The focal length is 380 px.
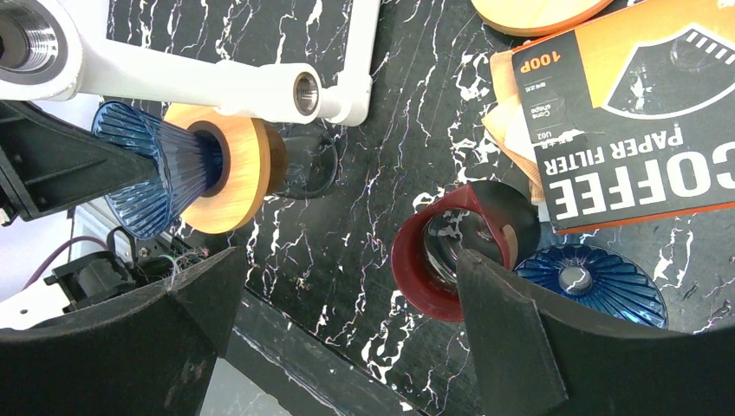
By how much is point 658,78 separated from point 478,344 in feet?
0.716

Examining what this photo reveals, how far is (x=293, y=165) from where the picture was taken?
435 mm

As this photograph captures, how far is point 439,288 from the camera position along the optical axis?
25.9 centimetres

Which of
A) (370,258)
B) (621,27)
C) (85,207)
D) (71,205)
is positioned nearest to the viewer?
(621,27)

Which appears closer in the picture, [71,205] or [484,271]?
[484,271]

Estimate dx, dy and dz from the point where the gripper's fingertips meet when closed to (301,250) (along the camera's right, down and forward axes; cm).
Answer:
(-7.2, 2.8, 29.8)

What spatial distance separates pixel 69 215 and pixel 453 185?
2.364 ft

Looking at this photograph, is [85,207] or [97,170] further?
[85,207]

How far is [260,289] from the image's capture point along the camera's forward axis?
48.8cm

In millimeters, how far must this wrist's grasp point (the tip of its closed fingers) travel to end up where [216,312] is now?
52

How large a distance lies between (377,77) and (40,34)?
0.289m

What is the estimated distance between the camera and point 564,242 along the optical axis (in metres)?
0.311

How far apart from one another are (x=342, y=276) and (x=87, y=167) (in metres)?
0.256

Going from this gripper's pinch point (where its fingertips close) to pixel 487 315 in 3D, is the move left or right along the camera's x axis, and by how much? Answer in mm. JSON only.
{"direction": "right", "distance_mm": 43}

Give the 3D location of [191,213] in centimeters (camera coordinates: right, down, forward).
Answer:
(-14.8, 0.1, 31.4)

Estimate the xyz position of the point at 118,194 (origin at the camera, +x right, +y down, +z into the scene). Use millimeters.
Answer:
(-188, -13, 280)

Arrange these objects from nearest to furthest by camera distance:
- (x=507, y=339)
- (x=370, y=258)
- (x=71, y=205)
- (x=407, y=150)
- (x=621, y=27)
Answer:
(x=507, y=339), (x=621, y=27), (x=71, y=205), (x=407, y=150), (x=370, y=258)

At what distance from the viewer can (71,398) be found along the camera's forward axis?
0.204 ft

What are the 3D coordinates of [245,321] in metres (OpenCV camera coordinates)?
(-0.168, 0.151, 0.514)

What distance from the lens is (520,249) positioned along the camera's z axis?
272 millimetres

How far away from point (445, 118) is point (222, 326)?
282 mm

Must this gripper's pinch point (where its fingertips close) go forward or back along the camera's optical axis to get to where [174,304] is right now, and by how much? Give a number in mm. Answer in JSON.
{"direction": "back", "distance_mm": 55}

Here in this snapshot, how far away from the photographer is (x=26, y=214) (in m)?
0.240

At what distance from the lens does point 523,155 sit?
0.271 meters

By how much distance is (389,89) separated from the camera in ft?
1.213

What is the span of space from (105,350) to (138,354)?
1.1cm

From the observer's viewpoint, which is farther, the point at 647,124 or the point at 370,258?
the point at 370,258
